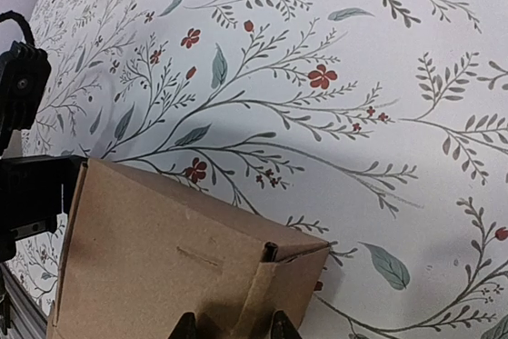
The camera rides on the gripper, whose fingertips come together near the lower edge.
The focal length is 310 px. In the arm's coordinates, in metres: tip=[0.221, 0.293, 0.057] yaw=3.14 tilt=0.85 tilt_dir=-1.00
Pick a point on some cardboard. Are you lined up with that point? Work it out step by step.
Cardboard: at (156, 251)
Spot straight below the gripper: (233, 325)
Offset right in the image ≈ -0.026 m
Offset up in the image ≈ 0.025 m
Image right, in the arm's axes = (cos(yaw), sin(yaw)) = (cos(3.14), sin(3.14)) = (-1.000, 0.002)
Image up, in the arm's axes = (-sin(yaw), cos(yaw)) = (-0.002, -1.000)
Move = offset right × image right + offset up × image up = -0.026 × (-1.000, 0.002) + 0.025 × (-0.002, -1.000) = (0.026, -0.025) m
New position = tip + move = (0.221, 0.293) + (0.026, -0.025) = (0.247, 0.268) m
Length of the move = √(0.026² + (-0.025)²) = 0.036 m
Lined up (within 0.02 m)? 0.036 ≥ 0.02, so no
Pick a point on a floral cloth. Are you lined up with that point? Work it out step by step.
Floral cloth: at (325, 90)
Spot straight below the gripper: (233, 325)
Offset right in the image ≈ 0.026 m
Offset up in the image ≈ 0.098 m
Image right, in the arm's axes = (cos(yaw), sin(yaw)) = (cos(3.14), sin(3.14)) = (-1.000, 0.002)
Image up, in the arm's axes = (-sin(yaw), cos(yaw)) = (-0.002, -1.000)
Move = offset right × image right + offset up × image up = 0.026 × (-1.000, 0.002) + 0.098 × (-0.002, -1.000) = (-0.026, -0.098) m
New position = tip + move = (0.221, 0.293) + (-0.026, -0.098) = (0.195, 0.195) m
Length of the move = √((-0.026)² + (-0.098)²) = 0.101 m
Lined up (within 0.02 m)? 0.101 ≥ 0.02, so no
